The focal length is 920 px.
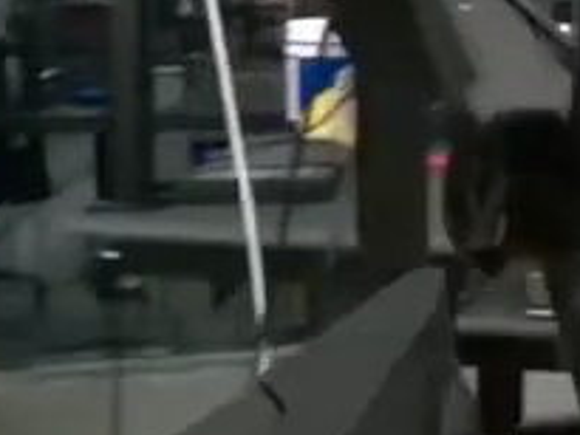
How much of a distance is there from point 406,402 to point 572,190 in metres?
0.22

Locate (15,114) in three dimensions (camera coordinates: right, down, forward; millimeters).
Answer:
(-800, -320, 3022)

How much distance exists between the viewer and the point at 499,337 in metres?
0.90

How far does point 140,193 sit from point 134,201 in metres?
0.01

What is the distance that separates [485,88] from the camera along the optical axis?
0.34m

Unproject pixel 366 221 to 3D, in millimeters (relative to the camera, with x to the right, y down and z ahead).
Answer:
(48, 2, 564)

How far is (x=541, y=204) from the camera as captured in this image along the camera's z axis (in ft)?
0.97

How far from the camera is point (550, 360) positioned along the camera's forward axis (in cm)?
88.2

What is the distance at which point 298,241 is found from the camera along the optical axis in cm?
96.2

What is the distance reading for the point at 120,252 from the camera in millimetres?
1049

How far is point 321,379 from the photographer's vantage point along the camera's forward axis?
0.08m

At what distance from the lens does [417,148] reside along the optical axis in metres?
0.54

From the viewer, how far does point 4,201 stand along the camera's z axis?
3.07 metres

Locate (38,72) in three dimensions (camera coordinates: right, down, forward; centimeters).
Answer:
(-73.4, -44.7, 299.6)
